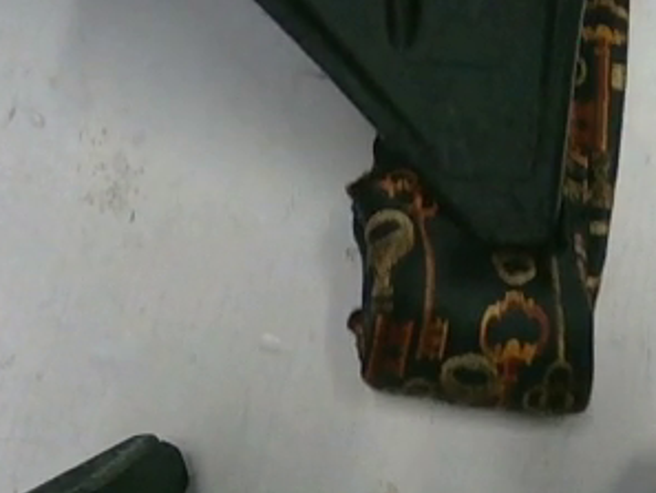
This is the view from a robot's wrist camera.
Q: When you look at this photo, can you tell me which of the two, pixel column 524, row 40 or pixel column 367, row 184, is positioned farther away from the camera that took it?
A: Pixel column 367, row 184, I'd say.
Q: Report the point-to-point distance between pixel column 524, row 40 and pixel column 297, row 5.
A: About 0.030 m, straight-line.
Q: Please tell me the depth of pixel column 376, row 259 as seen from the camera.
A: Roughly 0.145 m.
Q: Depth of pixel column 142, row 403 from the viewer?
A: The depth is 0.160 m.
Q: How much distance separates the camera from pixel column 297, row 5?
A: 0.128 m or so.
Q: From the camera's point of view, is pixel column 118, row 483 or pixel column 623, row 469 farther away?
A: Pixel column 623, row 469, it's more distant.
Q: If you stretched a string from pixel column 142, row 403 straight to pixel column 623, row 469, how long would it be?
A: Looks like 0.079 m.
